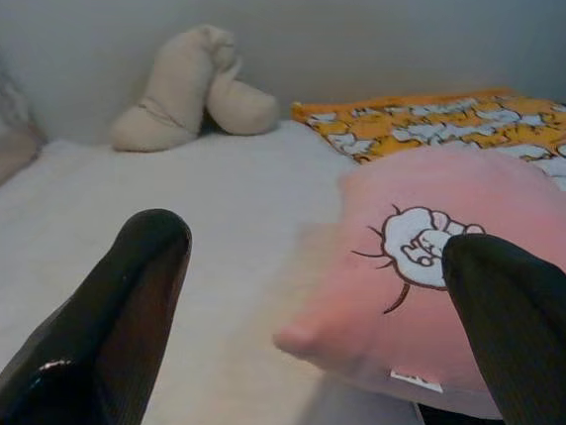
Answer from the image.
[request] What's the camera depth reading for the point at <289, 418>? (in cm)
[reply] Approx. 32.6cm
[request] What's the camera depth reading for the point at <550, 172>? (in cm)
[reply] Approx. 71.1cm
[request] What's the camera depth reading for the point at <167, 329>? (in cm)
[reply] Approx. 9.3cm
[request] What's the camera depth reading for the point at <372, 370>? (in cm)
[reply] Approx. 25.2cm
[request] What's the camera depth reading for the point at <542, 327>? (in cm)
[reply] Approx. 6.8cm
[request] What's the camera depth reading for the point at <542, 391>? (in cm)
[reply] Approx. 6.8cm
